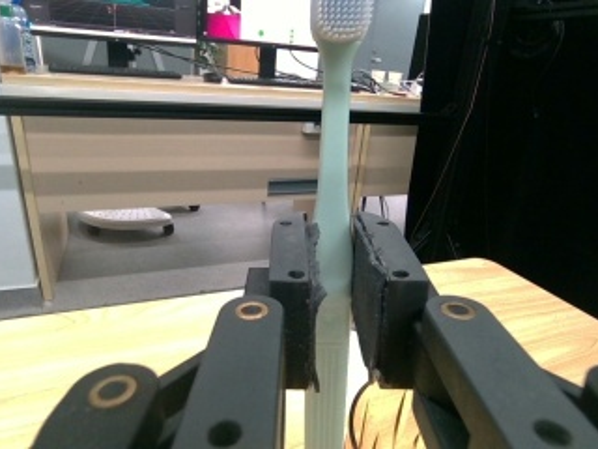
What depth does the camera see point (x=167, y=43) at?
Point (x=167, y=43) has a depth from the camera of 1.65 metres.
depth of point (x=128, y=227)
The camera is separated from point (x=128, y=227) by 1.93 metres.
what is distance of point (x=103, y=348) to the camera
Point (x=103, y=348) is at a depth of 0.33 metres.
